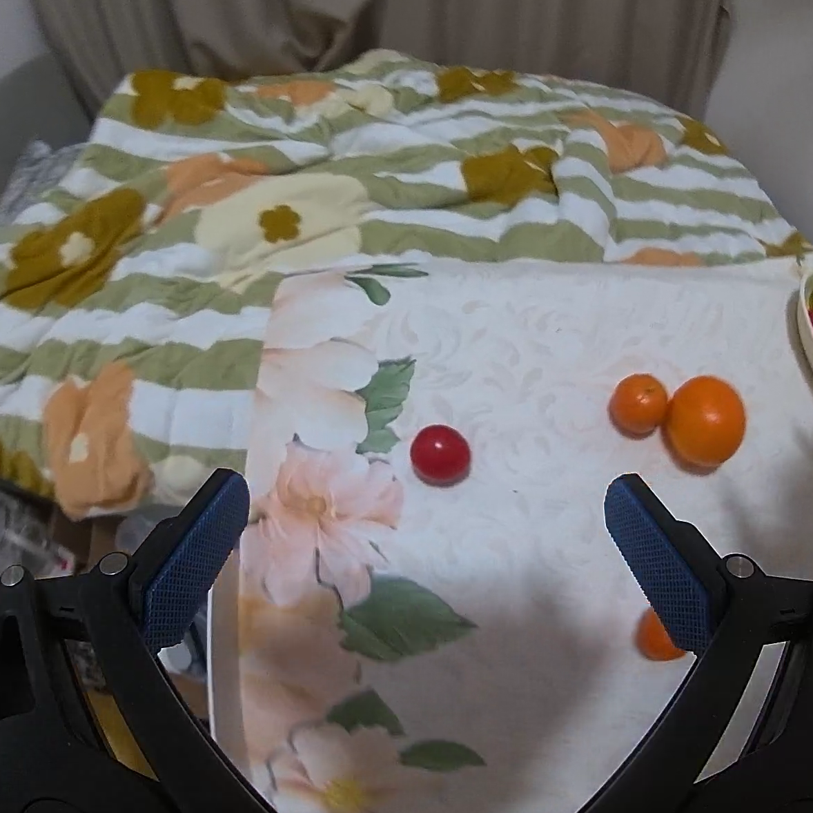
Sweeping your eyes across this photo in one direction, from which side, left or right, should you start so that the red fruit near (437,452) is seen before the small orange fruit near (652,638)?
left

Camera's view: is rightward or leftward the way to push the small orange fruit near (652,638) so it ends up touching the red fruit near (437,452)?
leftward

Suppose a haze effect is added that grows stronger toward the bottom of the picture; which of the red fruit near (437,452) or the small orange fruit near (652,638) looks hazier?
the small orange fruit

